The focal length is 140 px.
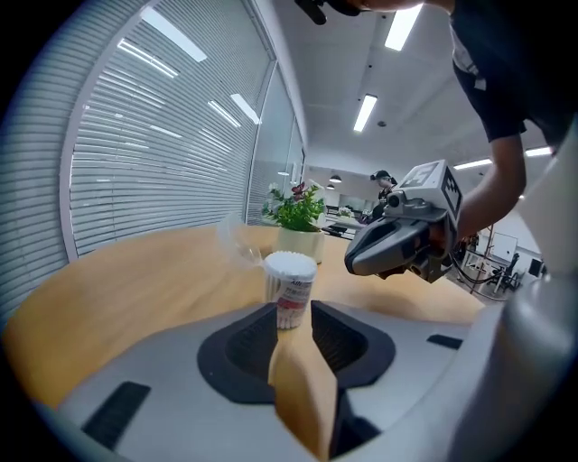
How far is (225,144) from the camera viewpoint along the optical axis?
0.718 m

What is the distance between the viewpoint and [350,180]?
15.337 ft

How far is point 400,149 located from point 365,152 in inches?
46.06

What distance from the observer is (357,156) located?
140.64 inches

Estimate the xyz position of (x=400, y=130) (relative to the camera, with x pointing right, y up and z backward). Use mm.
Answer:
(3105, 2887, -2716)

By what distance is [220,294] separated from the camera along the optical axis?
6.67 inches

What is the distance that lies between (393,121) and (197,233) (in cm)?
465.5

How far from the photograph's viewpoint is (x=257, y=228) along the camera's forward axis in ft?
2.101

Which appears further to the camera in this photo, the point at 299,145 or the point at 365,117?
the point at 299,145

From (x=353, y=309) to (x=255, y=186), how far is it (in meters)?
1.300

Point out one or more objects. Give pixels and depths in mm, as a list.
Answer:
- cotton swab container [289,288]: 123 mm

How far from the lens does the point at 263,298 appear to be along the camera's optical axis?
0.182 meters

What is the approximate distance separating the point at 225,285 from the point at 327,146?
452.5cm

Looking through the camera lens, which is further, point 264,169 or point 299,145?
point 299,145

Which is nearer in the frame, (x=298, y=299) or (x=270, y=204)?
(x=298, y=299)

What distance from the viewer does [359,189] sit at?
4719mm

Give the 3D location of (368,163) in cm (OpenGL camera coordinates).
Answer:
(233.7, 204.7, -356.0)

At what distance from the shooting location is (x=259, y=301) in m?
0.174
